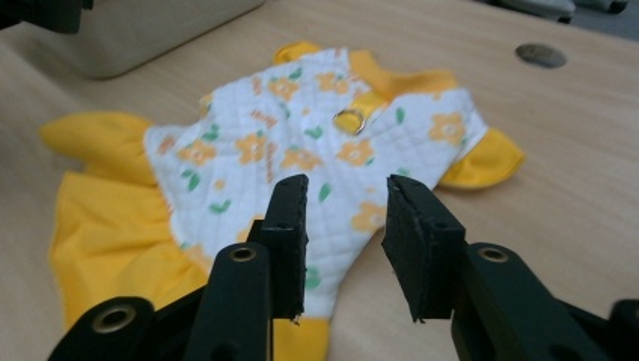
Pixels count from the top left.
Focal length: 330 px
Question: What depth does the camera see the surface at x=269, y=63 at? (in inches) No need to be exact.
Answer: 14 in, roughly.

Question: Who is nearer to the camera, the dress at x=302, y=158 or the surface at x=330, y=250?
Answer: The surface at x=330, y=250 is closest.

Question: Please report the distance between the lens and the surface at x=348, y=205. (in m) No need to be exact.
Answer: Estimated at 0.20 m.

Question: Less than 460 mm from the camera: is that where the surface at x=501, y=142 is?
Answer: yes

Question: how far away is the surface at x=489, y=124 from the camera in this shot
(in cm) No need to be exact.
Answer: Looks like 28 cm.

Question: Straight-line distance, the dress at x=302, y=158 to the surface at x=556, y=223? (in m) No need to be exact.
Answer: They're about 0.18 m apart.

